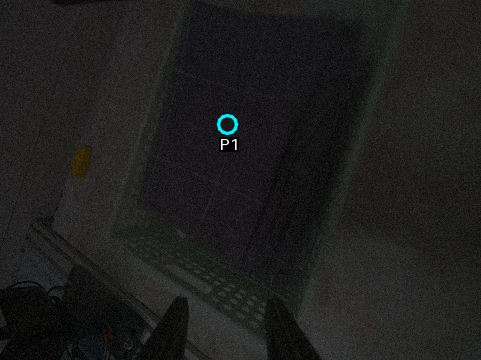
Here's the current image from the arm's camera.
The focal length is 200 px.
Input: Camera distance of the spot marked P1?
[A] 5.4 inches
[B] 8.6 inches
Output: [B]
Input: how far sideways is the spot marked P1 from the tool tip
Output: Left 0.1 inches.
